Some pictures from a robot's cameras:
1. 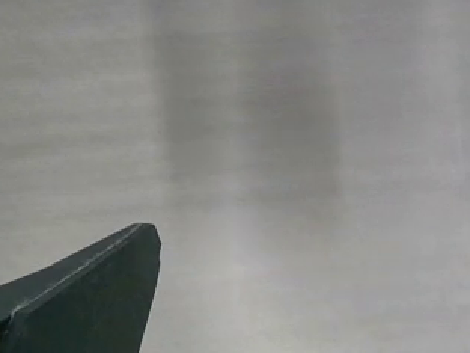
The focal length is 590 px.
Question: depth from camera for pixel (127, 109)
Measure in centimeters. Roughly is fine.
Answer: 27

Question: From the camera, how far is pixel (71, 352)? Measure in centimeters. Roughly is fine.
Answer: 11

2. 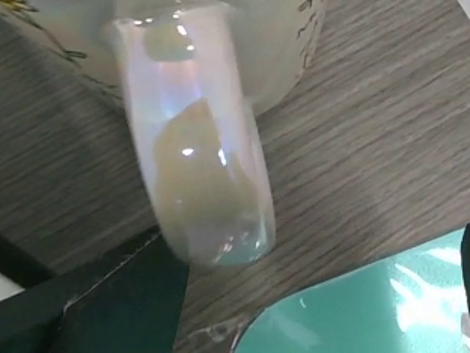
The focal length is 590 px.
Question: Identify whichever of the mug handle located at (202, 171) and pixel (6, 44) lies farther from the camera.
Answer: pixel (6, 44)

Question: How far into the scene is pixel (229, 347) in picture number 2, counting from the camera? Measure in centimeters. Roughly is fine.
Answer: 20

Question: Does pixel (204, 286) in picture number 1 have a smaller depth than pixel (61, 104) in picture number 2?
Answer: No.

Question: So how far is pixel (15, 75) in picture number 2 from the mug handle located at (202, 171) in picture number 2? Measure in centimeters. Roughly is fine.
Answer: 13

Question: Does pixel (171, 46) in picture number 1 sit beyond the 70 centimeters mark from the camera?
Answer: No.

